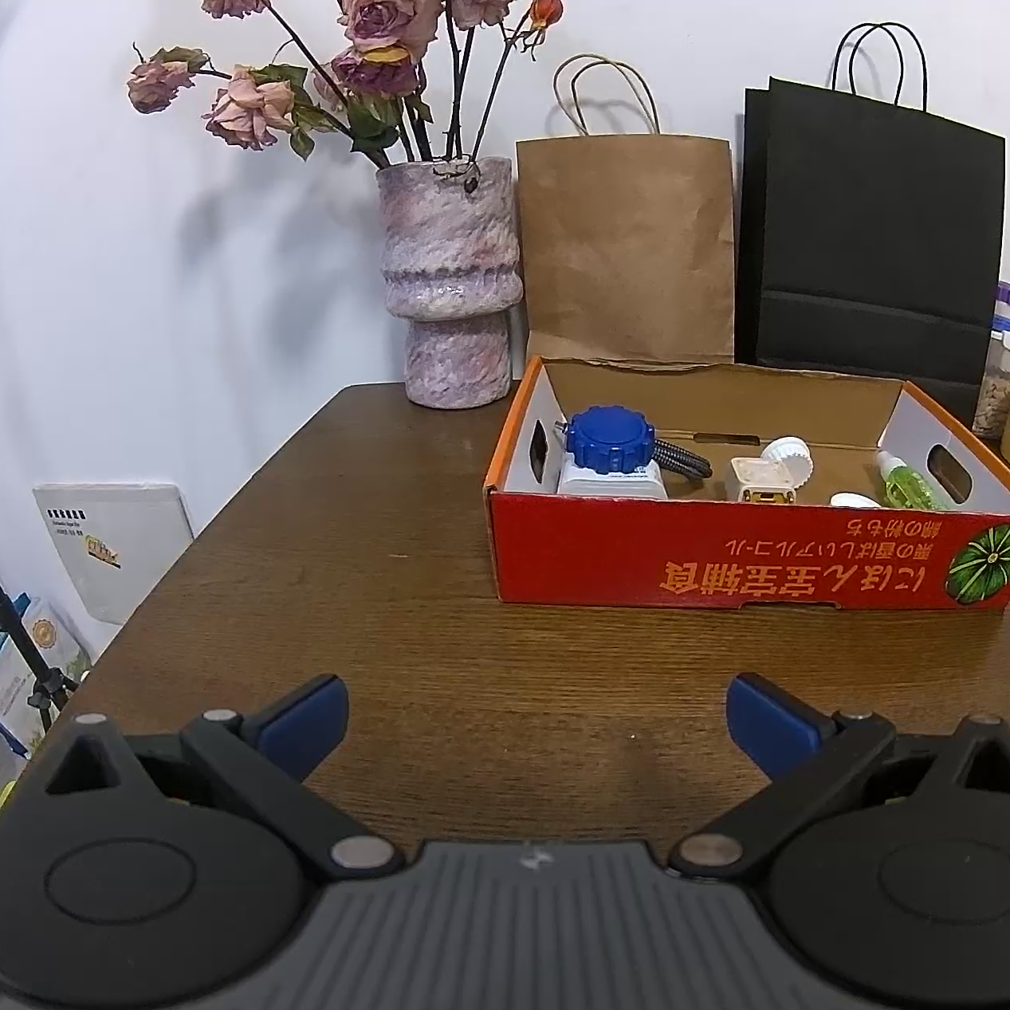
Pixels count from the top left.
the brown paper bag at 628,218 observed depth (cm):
49.8
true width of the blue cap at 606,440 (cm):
5.3
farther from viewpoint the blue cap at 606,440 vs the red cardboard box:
blue cap
